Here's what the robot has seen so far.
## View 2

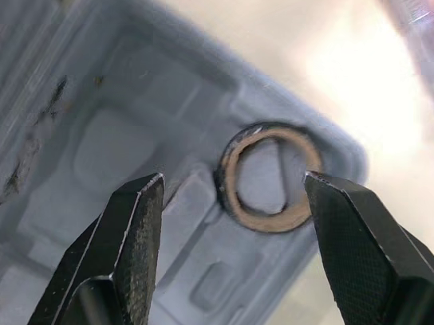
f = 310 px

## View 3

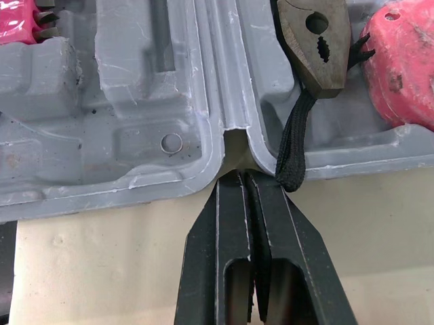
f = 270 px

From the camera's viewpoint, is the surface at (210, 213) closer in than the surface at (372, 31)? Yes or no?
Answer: yes
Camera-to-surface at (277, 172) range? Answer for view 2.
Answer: It's roughly 122 mm from the lens.
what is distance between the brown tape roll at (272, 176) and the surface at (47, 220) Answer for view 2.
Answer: About 90 mm apart.
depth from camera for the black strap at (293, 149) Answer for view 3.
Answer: I'd say 81 mm.
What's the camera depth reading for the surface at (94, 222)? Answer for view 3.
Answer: Looks like 101 mm.
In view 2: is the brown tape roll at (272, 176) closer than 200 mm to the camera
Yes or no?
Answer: yes
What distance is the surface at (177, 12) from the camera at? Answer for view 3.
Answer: Looks like 100 mm.
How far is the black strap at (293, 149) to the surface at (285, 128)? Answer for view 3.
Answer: Straight line: 11 mm.
